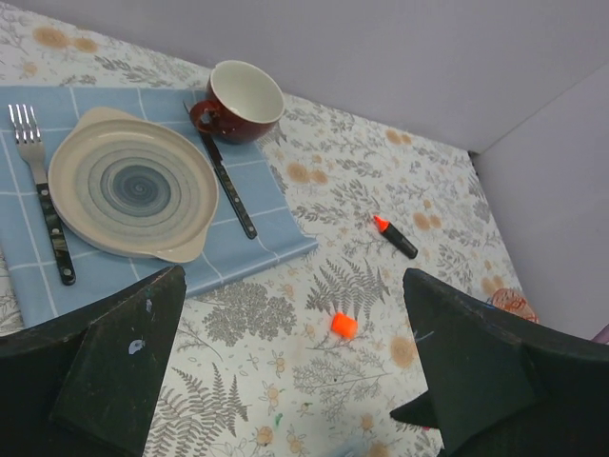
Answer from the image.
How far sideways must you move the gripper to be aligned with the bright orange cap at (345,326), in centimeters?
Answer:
Right 6.5 cm
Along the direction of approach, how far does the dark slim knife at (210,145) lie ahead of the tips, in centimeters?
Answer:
35.4 cm
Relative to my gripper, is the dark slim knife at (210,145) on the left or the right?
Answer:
Left
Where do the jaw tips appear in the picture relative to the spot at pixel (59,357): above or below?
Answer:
Above
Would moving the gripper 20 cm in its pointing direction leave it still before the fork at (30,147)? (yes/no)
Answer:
Yes
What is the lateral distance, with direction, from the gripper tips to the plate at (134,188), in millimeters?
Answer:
Left 194 mm
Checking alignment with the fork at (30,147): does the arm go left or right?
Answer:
Left
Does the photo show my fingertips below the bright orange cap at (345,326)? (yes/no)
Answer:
No
